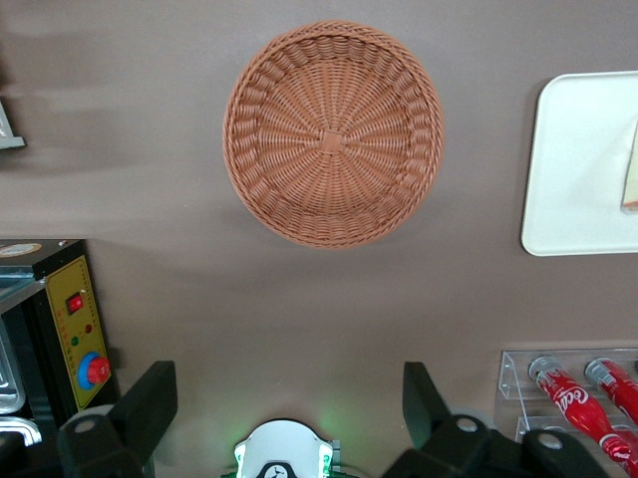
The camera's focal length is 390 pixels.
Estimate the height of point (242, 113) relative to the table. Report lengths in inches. Point (242, 113) is 1.3 inches above the table.
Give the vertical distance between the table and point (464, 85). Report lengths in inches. Relative to the table, the height of point (464, 85) is 0.0 inches.
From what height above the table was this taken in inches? The camera is 22.9 inches above the table.
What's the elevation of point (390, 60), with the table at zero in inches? Measured up from the table, point (390, 60) is at 1.3 inches.
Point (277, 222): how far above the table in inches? Relative to the table, the height of point (277, 222) is 1.5 inches.
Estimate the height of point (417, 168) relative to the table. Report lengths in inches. Measured up from the table, point (417, 168) is at 1.3 inches.
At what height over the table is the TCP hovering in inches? The fingertips are 17.5 inches off the table.
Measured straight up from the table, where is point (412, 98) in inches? Relative to the table, the height of point (412, 98) is 0.9 inches.
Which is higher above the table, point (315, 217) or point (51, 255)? The one that's higher is point (51, 255).
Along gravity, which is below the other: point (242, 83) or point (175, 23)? Of point (242, 83) and point (175, 23), point (175, 23) is lower.
